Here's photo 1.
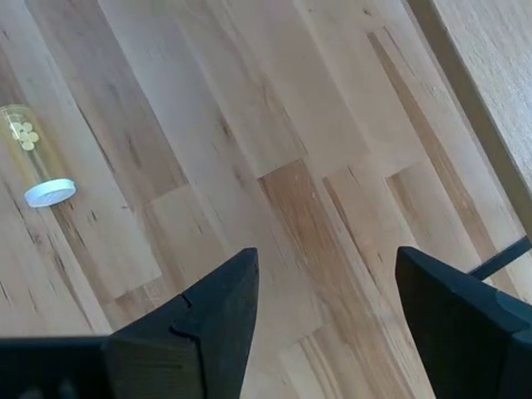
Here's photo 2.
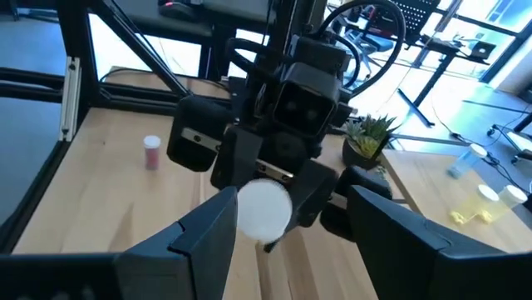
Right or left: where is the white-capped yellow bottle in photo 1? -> Left.
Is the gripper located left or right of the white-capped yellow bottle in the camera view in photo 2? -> Left.
